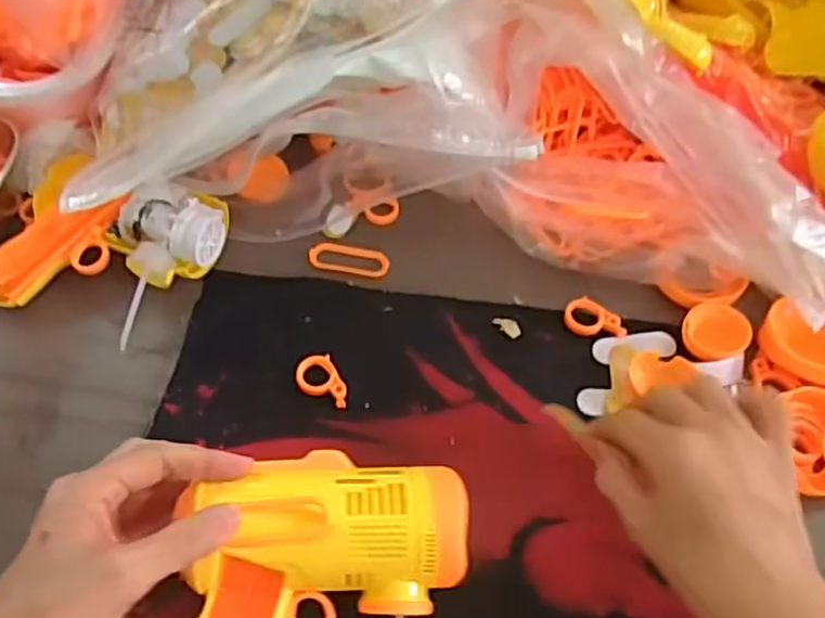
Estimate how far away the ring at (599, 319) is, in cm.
44.2
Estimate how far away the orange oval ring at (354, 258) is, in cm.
47.9
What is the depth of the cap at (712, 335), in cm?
42.6
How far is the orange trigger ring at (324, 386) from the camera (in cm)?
42.4
